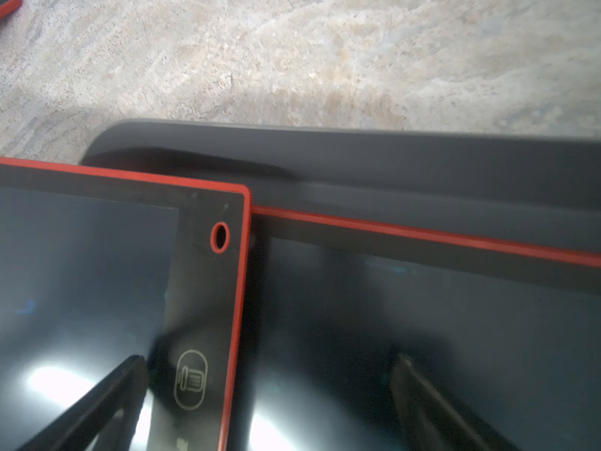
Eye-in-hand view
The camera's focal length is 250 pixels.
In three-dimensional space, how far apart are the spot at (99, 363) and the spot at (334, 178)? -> About 4.4 in apart.
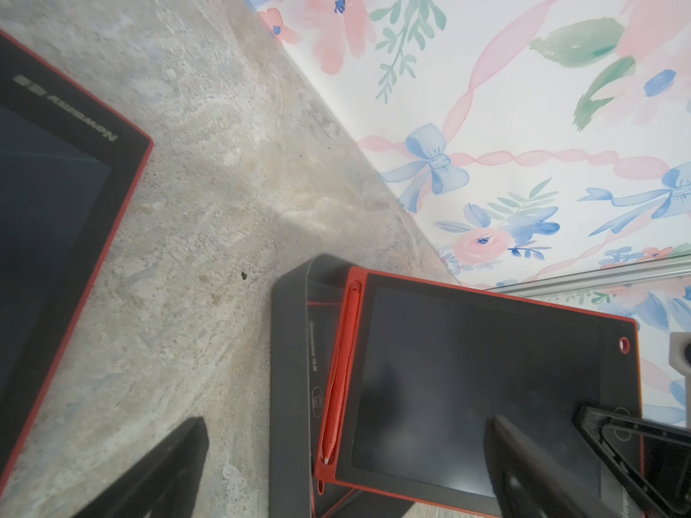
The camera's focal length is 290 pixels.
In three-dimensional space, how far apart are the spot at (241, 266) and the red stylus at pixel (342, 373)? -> About 3.9 in apart.
